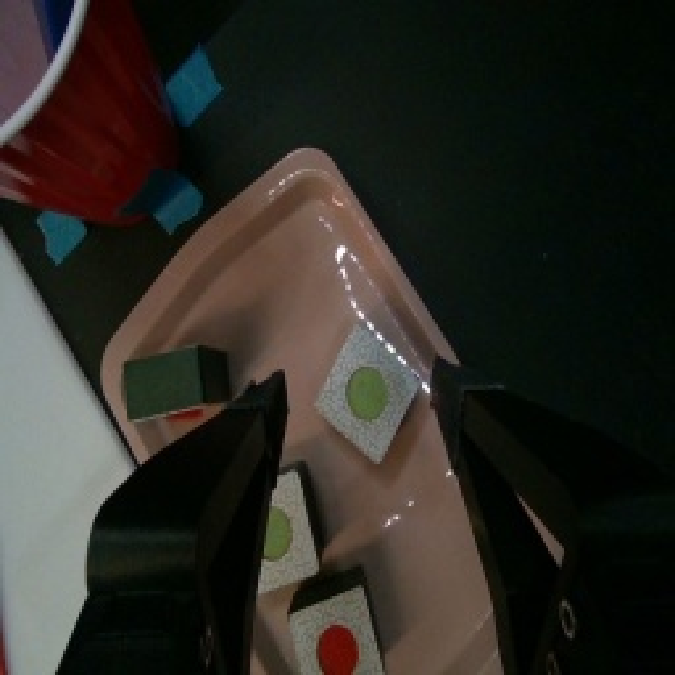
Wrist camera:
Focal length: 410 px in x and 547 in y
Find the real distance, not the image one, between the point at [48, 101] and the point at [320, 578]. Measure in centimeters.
~17.9 centimetres
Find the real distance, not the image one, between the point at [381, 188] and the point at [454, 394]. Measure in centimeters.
~11.7 centimetres
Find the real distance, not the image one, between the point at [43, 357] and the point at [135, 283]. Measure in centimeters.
~5.6 centimetres
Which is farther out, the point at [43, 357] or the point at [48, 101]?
The point at [43, 357], I'd say.
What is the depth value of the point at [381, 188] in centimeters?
The camera is 21.5 centimetres from the point at [381, 188].
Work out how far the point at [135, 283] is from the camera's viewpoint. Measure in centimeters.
The depth is 21.5 centimetres.
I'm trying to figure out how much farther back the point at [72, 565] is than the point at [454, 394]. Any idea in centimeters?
Around 8.3 centimetres, I think.
